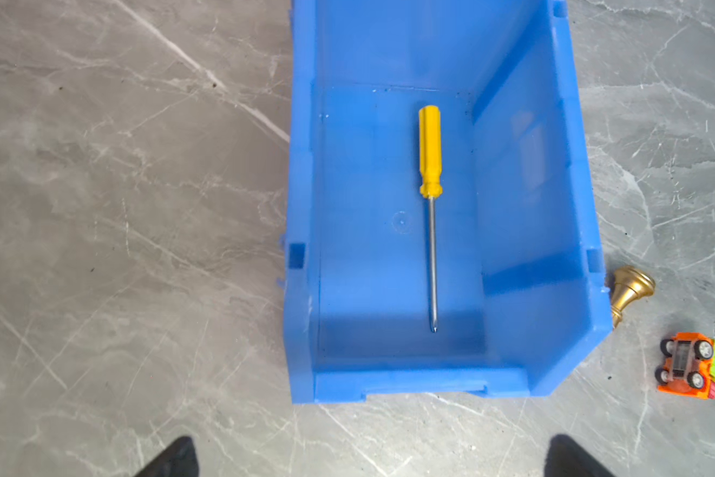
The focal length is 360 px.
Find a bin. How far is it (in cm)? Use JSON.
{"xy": [425, 21], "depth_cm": 24.3}
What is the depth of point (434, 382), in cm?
21.3
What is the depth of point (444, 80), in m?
0.30
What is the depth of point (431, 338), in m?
0.27
